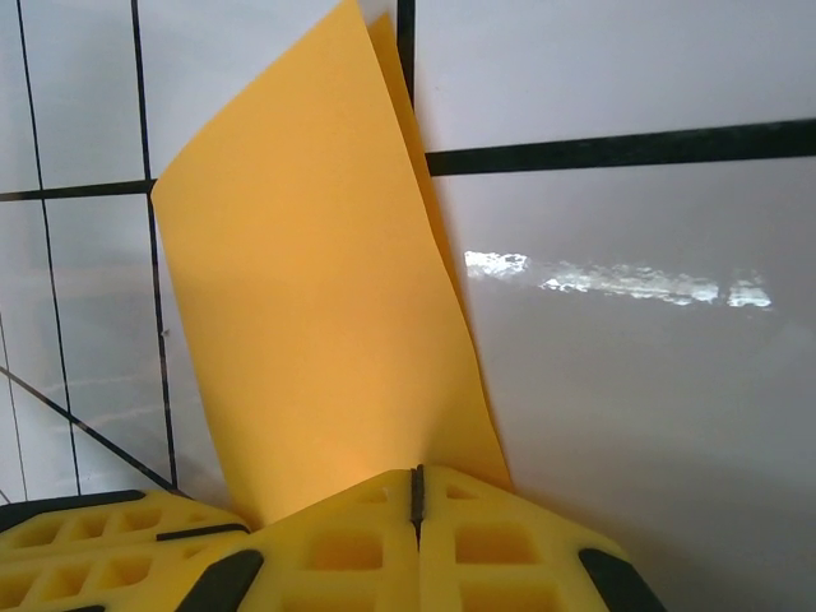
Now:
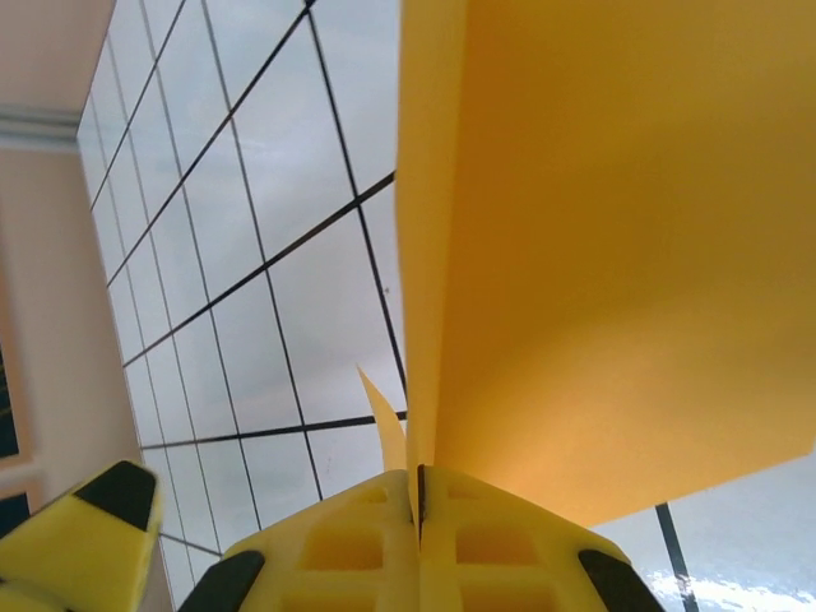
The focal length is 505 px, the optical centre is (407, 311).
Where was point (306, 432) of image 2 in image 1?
[71, 424]
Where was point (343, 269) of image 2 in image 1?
[123, 267]
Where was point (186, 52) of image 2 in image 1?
out of view
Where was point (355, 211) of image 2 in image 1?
[144, 198]
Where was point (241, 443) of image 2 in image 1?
[11, 382]
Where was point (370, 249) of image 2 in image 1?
[155, 264]
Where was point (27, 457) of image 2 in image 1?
out of view
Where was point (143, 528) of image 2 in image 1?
out of view
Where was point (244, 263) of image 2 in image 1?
[20, 171]
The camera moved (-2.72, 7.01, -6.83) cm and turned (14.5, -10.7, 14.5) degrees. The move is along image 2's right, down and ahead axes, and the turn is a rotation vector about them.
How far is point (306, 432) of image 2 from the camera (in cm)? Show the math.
In image 1: (71, 424)
Lens distortion: small
With the camera's turn undone = (71, 424) rotated by (-14.5, 10.7, -14.5) degrees = (219, 623)
Disparity in y = 623 - 432 = 191 px
Pixels from centre = 623 - 311 = 312 px
Depth = (focal length * move down - pixels from centre * move ahead) / disparity = (505 * 7.01 - 312 * (-6.83)) / 191 = (3540.05 - (-2130.96)) / 191 = 5671.01 / 191 = 29.7 cm
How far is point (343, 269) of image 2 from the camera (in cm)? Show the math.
In image 1: (123, 267)
Lens distortion: small
With the camera's turn undone = (123, 267) rotated by (-14.5, 10.7, -14.5) degrees = (244, 451)
Disparity in y = 451 - 269 = 182 px
Pixels from centre = 451 - 311 = 140 px
Depth = (focal length * move down - pixels from centre * move ahead) / disparity = (505 * 7.01 - 140 * (-6.83)) / 182 = (3540.05 - (-956.2)) / 182 = 4496.25 / 182 = 24.7 cm
